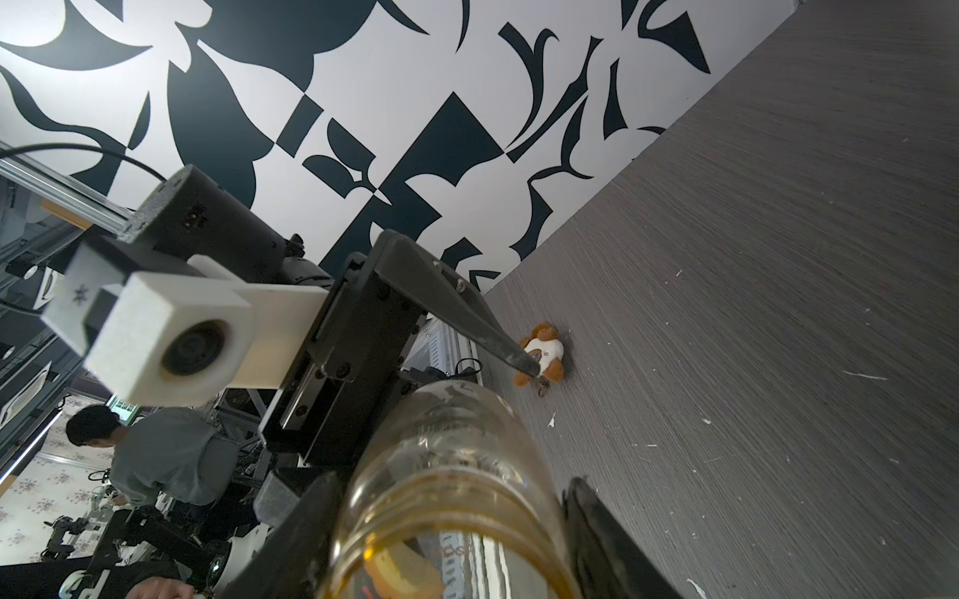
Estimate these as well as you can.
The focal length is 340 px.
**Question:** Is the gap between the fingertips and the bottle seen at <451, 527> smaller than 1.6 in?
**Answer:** yes

